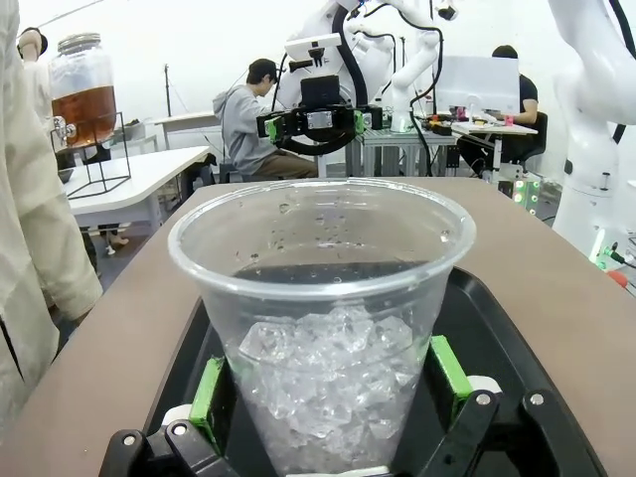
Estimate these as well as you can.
> Of the spot at (x=135, y=77) and the spot at (x=570, y=136), which is a longer way from the camera?
the spot at (x=135, y=77)
> The spot at (x=525, y=55): less than 2000 mm from camera? Return a boolean.
false
> Give the range difference of the spot at (x=487, y=191) relative to the spot at (x=306, y=65).
about 168 mm
> Can you tell how far the spot at (x=190, y=344) is from the camera?
about 256 mm
> How far away does the spot at (x=400, y=213) sit from the point where this was shot?
about 137 mm
> How far are the spot at (x=135, y=77) and the spot at (x=525, y=55) from each other?
about 4480 mm
